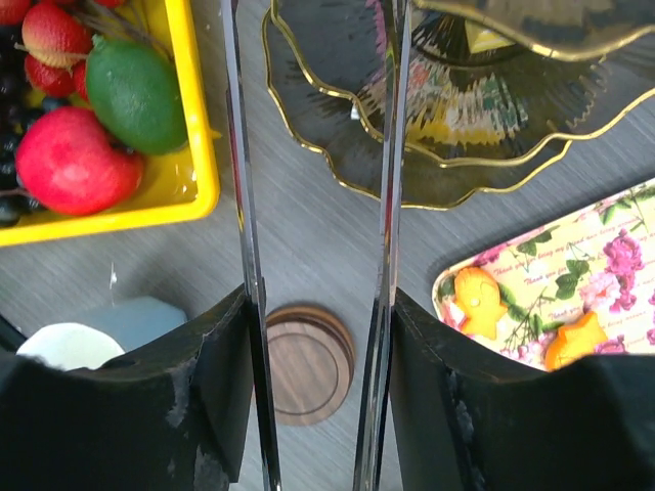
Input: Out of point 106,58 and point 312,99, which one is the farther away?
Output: point 312,99
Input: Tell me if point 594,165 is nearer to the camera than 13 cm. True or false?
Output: false
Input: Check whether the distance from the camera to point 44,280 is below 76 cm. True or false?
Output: true
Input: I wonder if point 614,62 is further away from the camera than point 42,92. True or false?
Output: false
